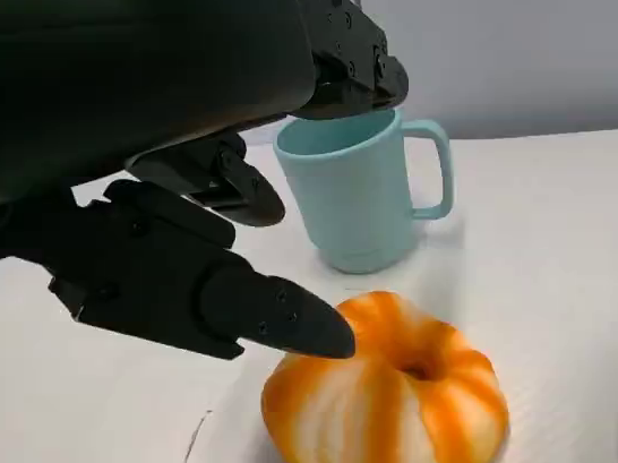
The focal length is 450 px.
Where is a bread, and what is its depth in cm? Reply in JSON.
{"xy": [387, 410], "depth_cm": 17.4}
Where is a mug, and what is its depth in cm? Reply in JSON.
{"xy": [361, 194], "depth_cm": 26.3}
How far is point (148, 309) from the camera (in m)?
0.09
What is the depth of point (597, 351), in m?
0.22
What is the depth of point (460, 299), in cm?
27.0
